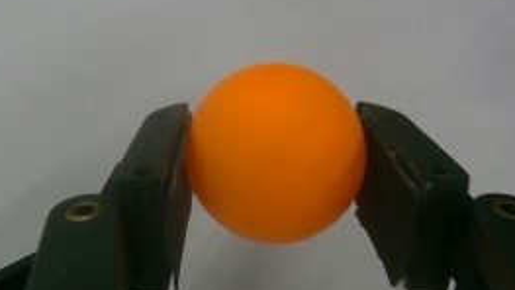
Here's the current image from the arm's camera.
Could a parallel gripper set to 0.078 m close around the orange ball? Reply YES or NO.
YES.

